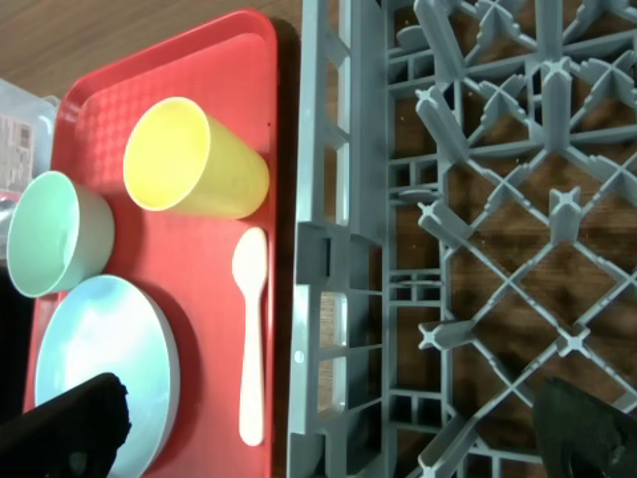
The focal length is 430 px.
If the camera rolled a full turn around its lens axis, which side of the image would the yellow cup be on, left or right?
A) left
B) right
A)
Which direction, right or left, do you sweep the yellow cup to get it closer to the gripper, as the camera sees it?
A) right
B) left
A)
